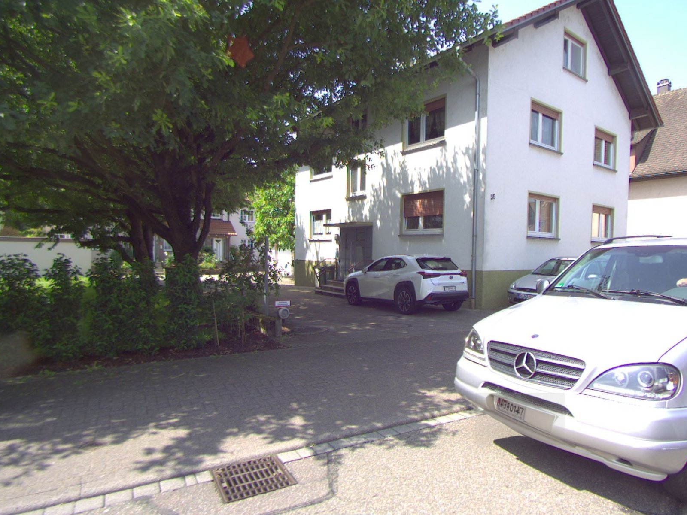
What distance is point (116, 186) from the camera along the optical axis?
864cm

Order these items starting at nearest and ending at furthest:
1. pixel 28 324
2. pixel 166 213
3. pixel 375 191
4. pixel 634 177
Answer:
pixel 28 324 → pixel 166 213 → pixel 375 191 → pixel 634 177

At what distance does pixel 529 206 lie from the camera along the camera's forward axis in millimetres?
13750

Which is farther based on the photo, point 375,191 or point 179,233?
point 375,191

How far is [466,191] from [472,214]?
74 centimetres

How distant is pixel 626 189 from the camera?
20.5m

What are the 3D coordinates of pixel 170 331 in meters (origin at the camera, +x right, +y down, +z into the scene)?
(-2.43, 1.00, 6.09)

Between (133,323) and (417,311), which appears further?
(417,311)

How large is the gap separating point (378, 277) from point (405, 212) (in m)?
3.44

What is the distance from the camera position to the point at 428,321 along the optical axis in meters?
8.86

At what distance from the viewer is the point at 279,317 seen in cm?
872

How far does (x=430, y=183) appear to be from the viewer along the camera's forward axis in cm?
1313

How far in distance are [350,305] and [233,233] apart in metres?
31.1

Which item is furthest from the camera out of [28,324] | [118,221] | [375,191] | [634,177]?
[634,177]

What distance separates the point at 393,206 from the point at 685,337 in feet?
40.0

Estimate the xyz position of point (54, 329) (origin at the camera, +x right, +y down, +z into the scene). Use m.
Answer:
(-3.67, 0.89, 5.56)

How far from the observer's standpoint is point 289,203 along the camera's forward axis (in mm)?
26375

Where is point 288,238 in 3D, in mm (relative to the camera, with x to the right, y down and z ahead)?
(-3432, -1126, 26745)

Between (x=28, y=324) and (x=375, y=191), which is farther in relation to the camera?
(x=375, y=191)

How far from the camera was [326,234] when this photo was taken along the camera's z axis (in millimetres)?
19303

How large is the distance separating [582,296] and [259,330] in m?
5.44

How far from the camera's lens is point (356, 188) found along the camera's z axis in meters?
16.5

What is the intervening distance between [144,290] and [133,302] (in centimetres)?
25
